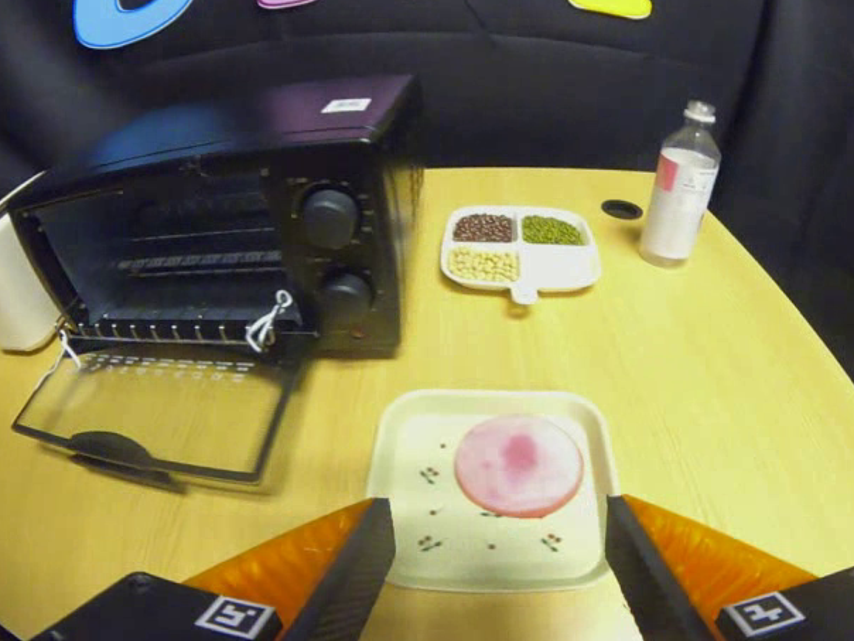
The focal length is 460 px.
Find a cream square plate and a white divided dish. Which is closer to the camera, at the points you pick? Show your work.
Cream square plate: at (494, 562), depth ~ 22.4 cm
White divided dish: at (519, 249), depth ~ 45.2 cm
Depths: 22.4 < 45.2
Closer to the camera: cream square plate
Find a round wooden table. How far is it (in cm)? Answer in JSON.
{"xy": [741, 388], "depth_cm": 32.8}
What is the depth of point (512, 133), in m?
0.754
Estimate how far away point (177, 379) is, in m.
0.319
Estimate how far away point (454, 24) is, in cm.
59.3
